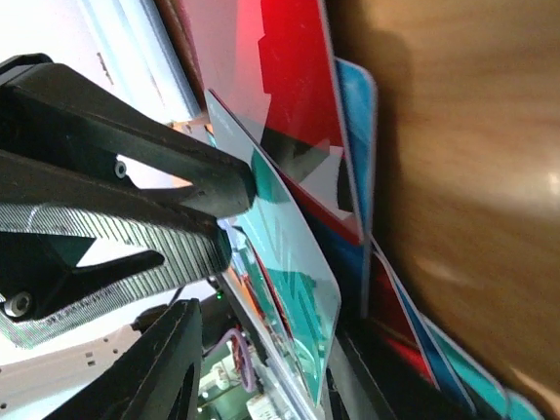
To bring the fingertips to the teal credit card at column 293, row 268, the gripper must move 1.0 centimetres to the right, 0.3 centimetres up and 1.7 centimetres forward.
